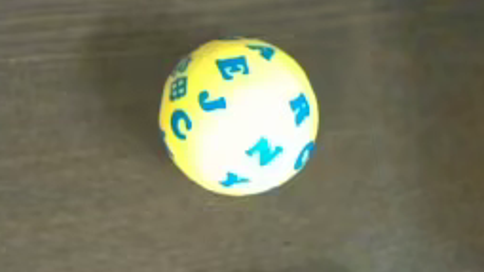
Q1. Hey, how wide's the lettered yellow ball? Answer in a sentence.
A1. The true width of the lettered yellow ball is 2.5 inches.

Q2. Give me the range from the camera to the lettered yellow ball. Answer in a sentence.
A2. From the lens, the lettered yellow ball is about 9.1 inches away.

